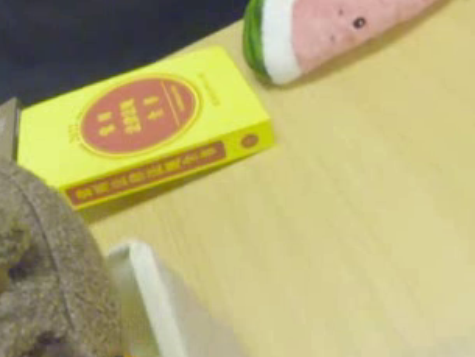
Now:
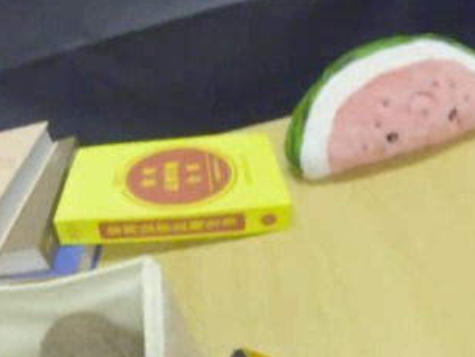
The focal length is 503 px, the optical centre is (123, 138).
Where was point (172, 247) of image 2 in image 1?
[152, 194]
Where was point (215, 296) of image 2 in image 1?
[215, 241]
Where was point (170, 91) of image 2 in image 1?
[102, 25]
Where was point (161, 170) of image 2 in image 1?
[117, 112]
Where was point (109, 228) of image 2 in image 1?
[79, 192]
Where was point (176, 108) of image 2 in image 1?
[117, 38]
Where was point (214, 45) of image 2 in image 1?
out of view
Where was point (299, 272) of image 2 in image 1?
[306, 194]
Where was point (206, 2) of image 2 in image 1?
out of view
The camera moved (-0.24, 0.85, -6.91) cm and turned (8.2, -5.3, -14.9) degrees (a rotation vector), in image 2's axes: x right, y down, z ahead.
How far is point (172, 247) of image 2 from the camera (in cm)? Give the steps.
Match in image 1: (152, 194)
Lens distortion: too large to triangulate
Depth by eye ≈ 57.6 cm
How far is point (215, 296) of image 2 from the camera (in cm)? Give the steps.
Match in image 1: (215, 241)
Lens distortion: too large to triangulate
Depth by eye ≈ 47.4 cm
